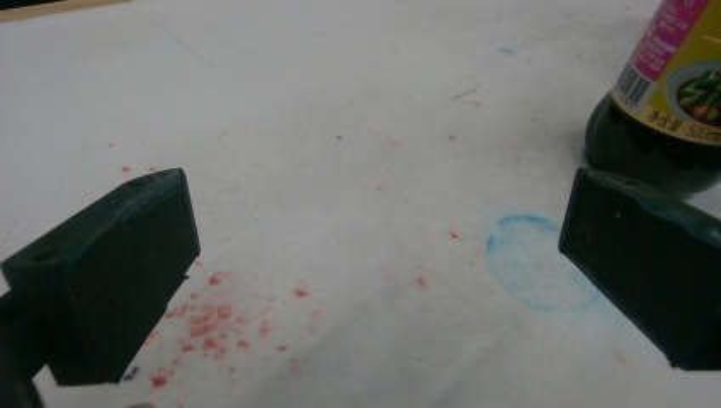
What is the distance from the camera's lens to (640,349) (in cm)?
17.9

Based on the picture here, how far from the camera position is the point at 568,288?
0.199 meters
